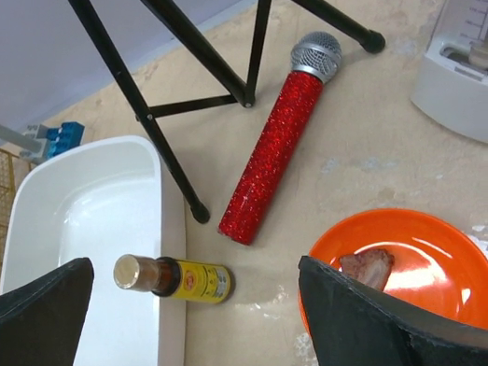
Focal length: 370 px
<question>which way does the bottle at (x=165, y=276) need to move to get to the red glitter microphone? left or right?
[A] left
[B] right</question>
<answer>[B] right</answer>
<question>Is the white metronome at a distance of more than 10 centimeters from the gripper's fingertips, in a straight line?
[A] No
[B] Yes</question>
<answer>[B] Yes</answer>
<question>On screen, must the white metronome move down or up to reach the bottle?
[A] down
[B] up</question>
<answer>[A] down</answer>
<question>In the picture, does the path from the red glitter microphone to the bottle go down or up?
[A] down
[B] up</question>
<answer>[A] down</answer>
